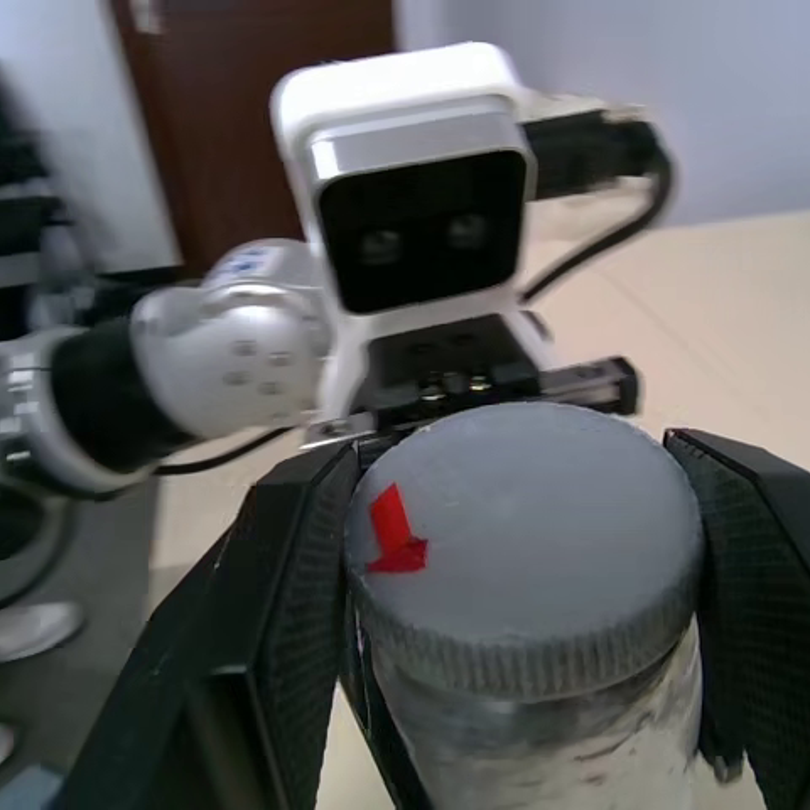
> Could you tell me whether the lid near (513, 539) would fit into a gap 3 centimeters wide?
no
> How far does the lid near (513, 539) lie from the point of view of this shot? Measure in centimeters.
8.3
